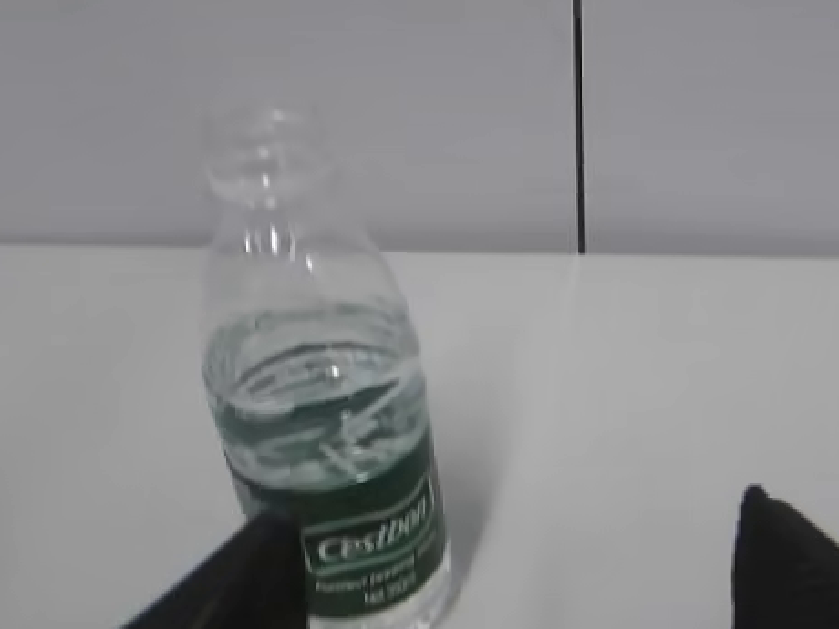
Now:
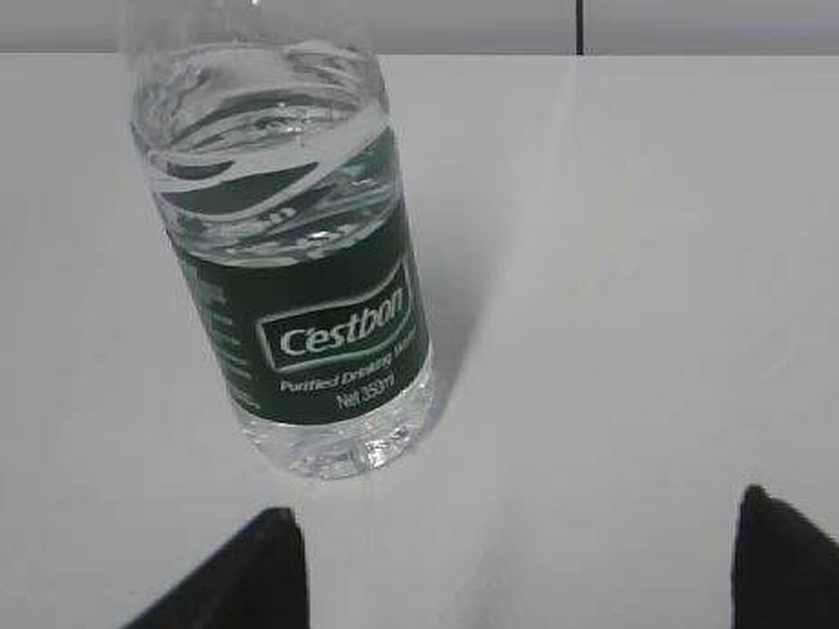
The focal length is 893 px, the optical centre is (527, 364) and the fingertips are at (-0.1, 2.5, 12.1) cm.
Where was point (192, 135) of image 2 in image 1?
[252, 377]
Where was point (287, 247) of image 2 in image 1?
[328, 470]
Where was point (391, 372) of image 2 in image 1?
[413, 571]
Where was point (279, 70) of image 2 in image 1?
[328, 321]
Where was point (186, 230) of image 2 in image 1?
[243, 458]
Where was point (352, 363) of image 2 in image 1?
[380, 566]
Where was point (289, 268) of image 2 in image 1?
[329, 490]
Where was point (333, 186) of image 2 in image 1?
[371, 419]
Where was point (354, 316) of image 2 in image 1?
[384, 526]
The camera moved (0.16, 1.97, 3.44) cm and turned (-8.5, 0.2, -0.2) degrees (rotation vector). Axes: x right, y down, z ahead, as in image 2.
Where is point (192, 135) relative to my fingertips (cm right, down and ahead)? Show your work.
In image 1: (252, 377)
Lens distortion: small
Without the rotation = (252, 377) rotated by (8.5, -0.2, 0.2) degrees = (246, 243)
Shift in y = 243 - 135 = 108 px
Pixels from centre = 243 - 364 = -121 px
Depth = (focal length * move down - pixels from centre * move ahead) / shift = (893 * 1.97 - (-121) * 3.44) / 108 = (1759.21 - (-416.24)) / 108 = 2175.45 / 108 = 20.1 cm
Right of the camera = (x - centre x) * depth / focal length = (192 - 527) * 20.1 / 893 = -7.5 cm
Down from the camera = (y - centre y) * depth / focal length = (135 - 364) * 20.1 / 893 = -5.2 cm
From the fingertips = (right, down, depth) - fingertips = (-7.5, -5.2, 20.1) - (-0.1, 2.5, 12.1) = (-7.4, -7.7, 8.0) cm
Is that point where the fingertips would close? no
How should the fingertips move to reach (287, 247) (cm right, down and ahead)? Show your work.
In image 1: (328, 470)
Lens distortion: small
Without the rotation = (328, 470) rotated by (8.5, -0.2, 0.2) degrees = (326, 336)
Shift in y = 336 - 247 = 89 px
Pixels from centre = 336 - 364 = -28 px
Depth = (focal length * move down - pixels from centre * move ahead) / shift = (893 * 1.97 - (-28) * 3.44) / 89 = (1759.21 - (-96.32)) / 89 = 1855.53 / 89 = 20.8 cm
Right of the camera = (x - centre x) * depth / focal length = (287 - 527) * 20.8 / 893 = -5.6 cm
Down from the camera = (y - centre y) * depth / focal length = (247 - 364) * 20.8 / 893 = -2.7 cm
From the fingertips = (right, down, depth) - fingertips = (-5.6, -2.7, 20.8) - (-0.1, 2.5, 12.1) = (-5.5, -5.2, 8.7) cm
Is that point where the fingertips would close? no
